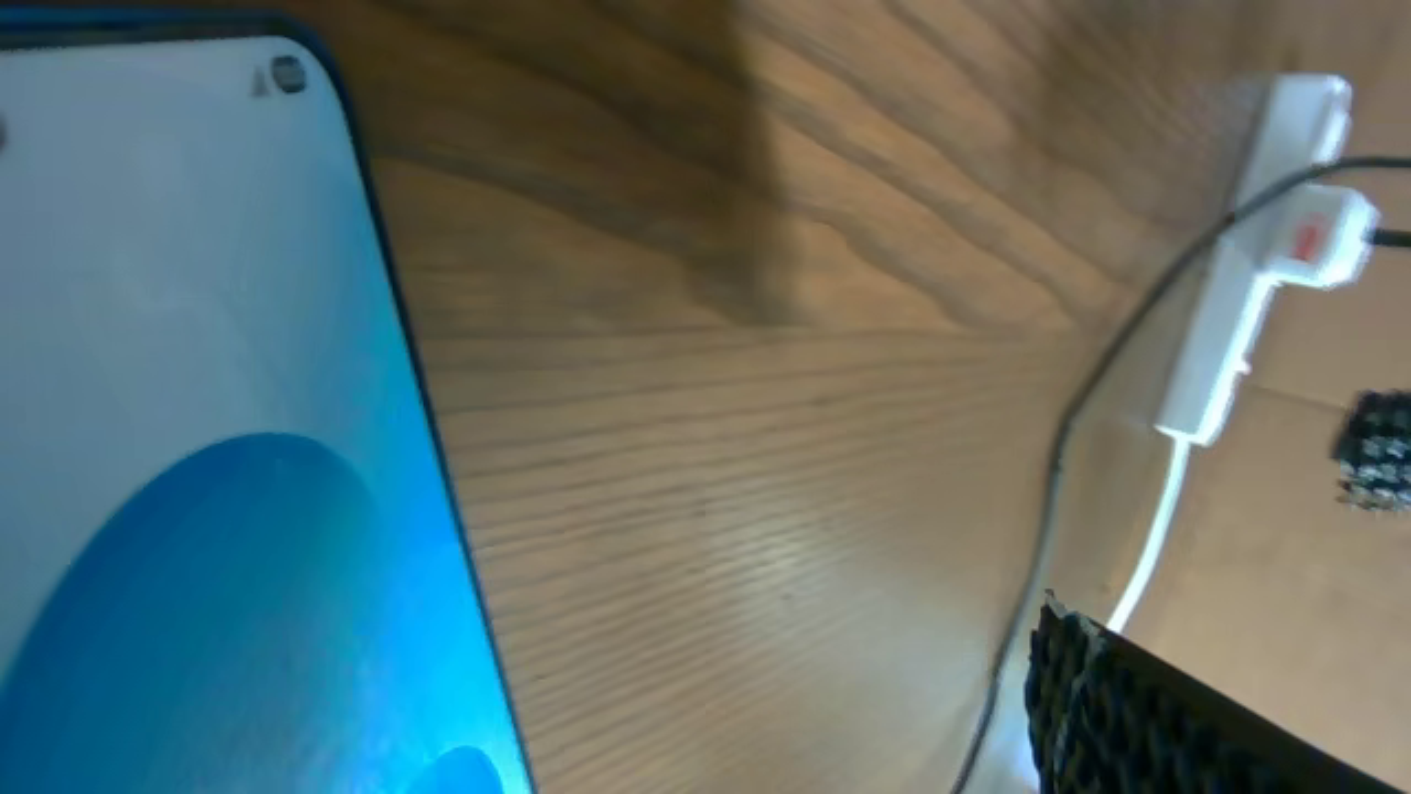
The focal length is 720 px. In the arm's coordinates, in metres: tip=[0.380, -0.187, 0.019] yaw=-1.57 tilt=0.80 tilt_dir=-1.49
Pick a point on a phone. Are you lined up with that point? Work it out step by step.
Phone: at (248, 647)
Going straight down, the gripper lands at: (563, 551)
Offset right in the picture ≈ -0.045 m
Offset up in the picture ≈ 0.014 m (measured parallel to the ground, though from here the point appears below the landing spot)
Picture right, in the arm's axes = (cos(yaw), sin(yaw)) = (cos(-1.57), sin(-1.57)) = (0.001, -1.000)
Picture up, in the arm's axes = (-sin(yaw), cos(yaw)) = (1.000, 0.001)
Move = offset right × picture right + offset up × picture up = -0.045 × (0.001, -1.000) + 0.014 × (1.000, 0.001) = (0.014, 0.045) m
Goal = tip + move = (0.380, -0.187) + (0.014, 0.045) = (0.394, -0.142) m
Length of the move = √(0.014² + 0.045²) = 0.047 m
Lined up (within 0.02 m)? 0.047 ≥ 0.02, so no
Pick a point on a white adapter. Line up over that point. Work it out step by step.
White adapter: at (1301, 245)
Going straight down, the gripper lands at: (563, 551)
Offset right in the picture ≈ 0.424 m
Offset up in the picture ≈ 0.002 m
Picture right, in the arm's axes = (cos(yaw), sin(yaw)) = (cos(-1.57), sin(-1.57)) = (0.001, -1.000)
Picture up, in the arm's axes = (-sin(yaw), cos(yaw)) = (1.000, 0.001)
Move = offset right × picture right + offset up × picture up = 0.424 × (0.001, -1.000) + 0.002 × (1.000, 0.001) = (0.002, -0.424) m
Goal = tip + move = (0.380, -0.187) + (0.002, -0.424) = (0.382, -0.611) m
Length of the move = √(0.002² + (-0.424)²) = 0.424 m
Lined up already (within 0.02 m)? 0.424 ≥ 0.02, so no
